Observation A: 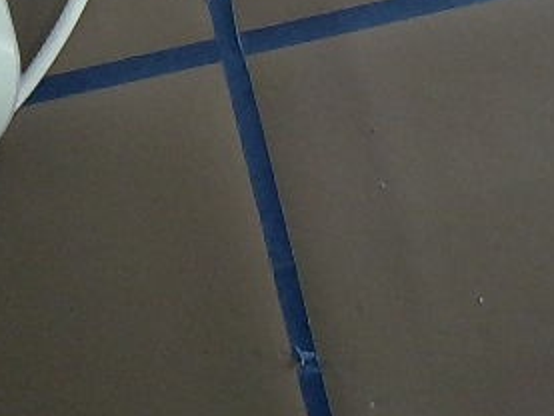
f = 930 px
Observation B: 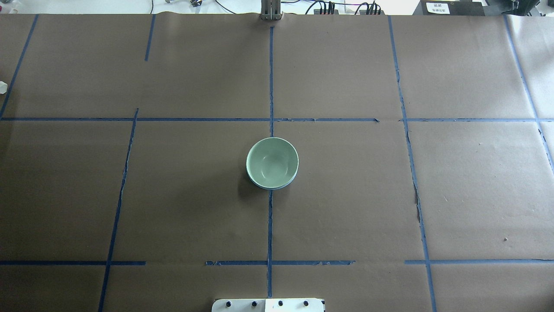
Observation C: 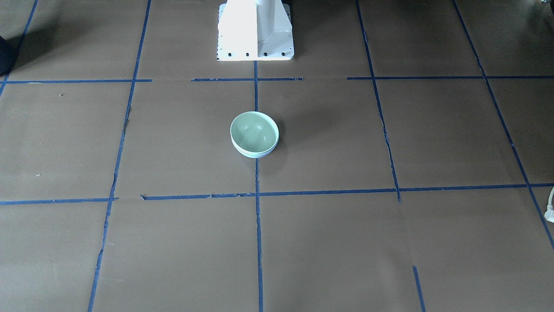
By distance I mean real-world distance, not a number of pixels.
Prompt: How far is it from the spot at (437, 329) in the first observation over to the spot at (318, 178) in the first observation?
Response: 7.8 centimetres.

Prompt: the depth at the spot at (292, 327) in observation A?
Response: 38.2 centimetres.

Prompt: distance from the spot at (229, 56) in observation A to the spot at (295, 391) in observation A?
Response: 13.8 centimetres.

